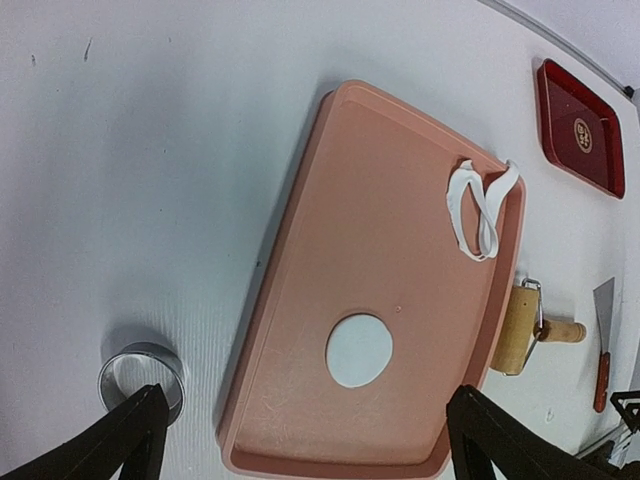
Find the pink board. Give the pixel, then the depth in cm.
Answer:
(380, 200), 28.7 cm

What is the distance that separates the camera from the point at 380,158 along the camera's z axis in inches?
11.34

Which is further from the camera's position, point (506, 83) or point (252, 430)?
point (506, 83)

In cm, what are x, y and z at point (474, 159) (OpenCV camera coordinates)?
(16.0, -7.3, 30.4)

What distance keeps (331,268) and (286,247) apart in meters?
0.04

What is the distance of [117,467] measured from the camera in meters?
0.06

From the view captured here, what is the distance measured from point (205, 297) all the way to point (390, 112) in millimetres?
223

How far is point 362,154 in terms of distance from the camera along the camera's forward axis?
284mm

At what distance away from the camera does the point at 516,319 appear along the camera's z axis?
12.11 inches

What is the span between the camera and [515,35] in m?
0.37

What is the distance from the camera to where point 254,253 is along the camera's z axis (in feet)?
0.90

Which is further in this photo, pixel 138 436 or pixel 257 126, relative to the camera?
pixel 257 126

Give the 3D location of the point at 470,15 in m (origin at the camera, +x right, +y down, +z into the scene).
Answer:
(0.209, -0.286, 0.350)

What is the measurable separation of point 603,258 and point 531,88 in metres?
0.29

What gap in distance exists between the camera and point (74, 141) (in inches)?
9.41

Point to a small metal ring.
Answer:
(141, 378)

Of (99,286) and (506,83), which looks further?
(506,83)

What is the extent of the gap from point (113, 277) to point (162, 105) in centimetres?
15.0

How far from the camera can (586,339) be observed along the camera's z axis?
391 mm

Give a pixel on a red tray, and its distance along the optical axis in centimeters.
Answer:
(580, 131), 39.7 centimeters

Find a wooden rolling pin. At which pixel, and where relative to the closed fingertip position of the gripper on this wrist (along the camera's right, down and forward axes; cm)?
(520,328), offset (22.1, 4.8, 21.1)
